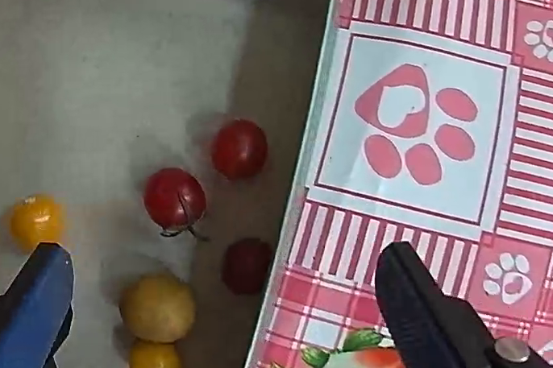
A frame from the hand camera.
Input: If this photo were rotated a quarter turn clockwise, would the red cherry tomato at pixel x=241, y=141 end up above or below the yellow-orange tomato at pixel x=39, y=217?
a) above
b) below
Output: b) below
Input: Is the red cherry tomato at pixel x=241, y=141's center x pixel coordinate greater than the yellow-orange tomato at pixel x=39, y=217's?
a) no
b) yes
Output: b) yes
